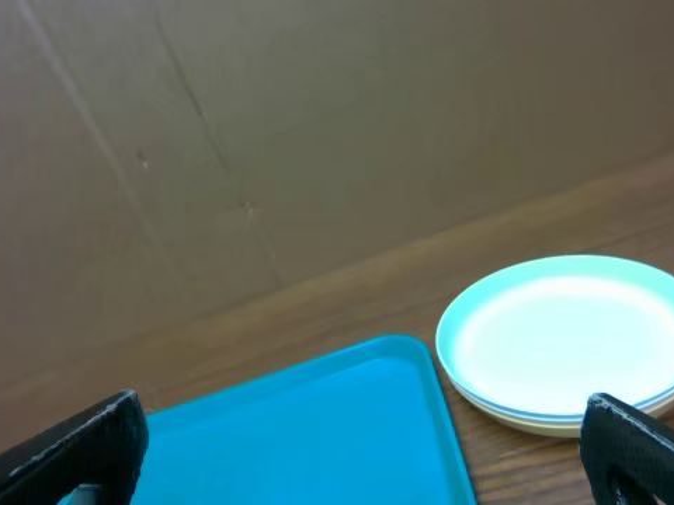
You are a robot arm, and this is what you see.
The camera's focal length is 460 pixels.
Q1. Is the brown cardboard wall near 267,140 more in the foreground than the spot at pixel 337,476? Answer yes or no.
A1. no

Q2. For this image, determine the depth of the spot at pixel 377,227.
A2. approximately 62.7 centimeters

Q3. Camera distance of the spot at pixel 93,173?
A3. approximately 62.1 centimeters

